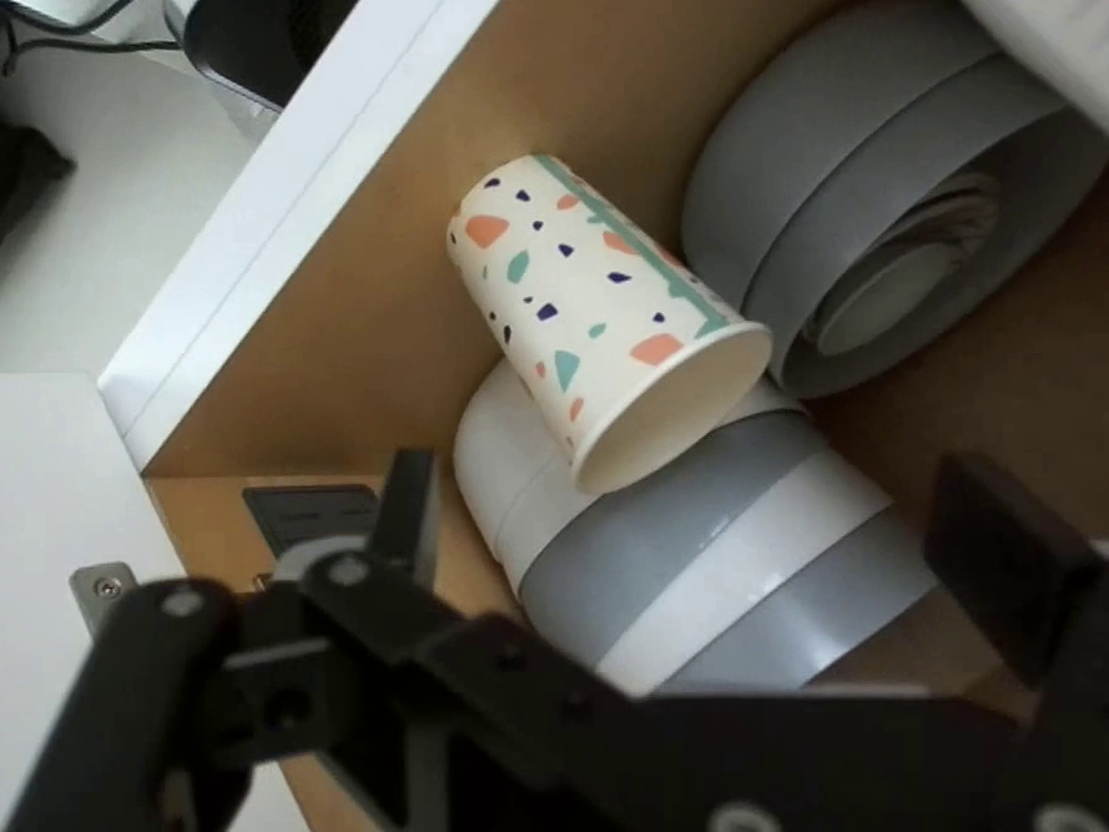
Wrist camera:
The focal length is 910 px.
### What does the paper cup seen at (x=634, y=353) measure lengthwise in cm?
12.5 centimeters.

### How wide do my fingers need to spread to hold the paper cup seen at (x=634, y=353) in cm?
6.9 centimeters.

### What's the z-distance of the paper cup seen at (x=634, y=353) from the camera in cm?
29.9 centimeters.

